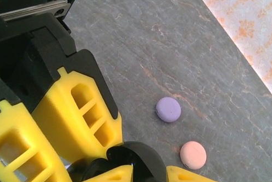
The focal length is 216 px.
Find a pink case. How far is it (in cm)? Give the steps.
Pixel: (193, 155)
Edge pixels: (193, 141), (193, 169)
Size in the image = 169 - 141 = 28 px
Real size ≈ 4.9 cm
Depth = focal length * real size / size in the image = 216 * 4.9 / 28 = 37.8 cm
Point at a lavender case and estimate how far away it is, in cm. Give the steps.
Pixel: (168, 109)
Edge pixels: (155, 109), (181, 109)
Size in the image = 181 - 155 = 26 px
Real size ≈ 4.9 cm
Depth = focal length * real size / size in the image = 216 * 4.9 / 26 = 40.7 cm
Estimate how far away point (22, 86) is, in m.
0.099
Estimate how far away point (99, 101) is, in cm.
10.6
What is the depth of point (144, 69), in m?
0.450
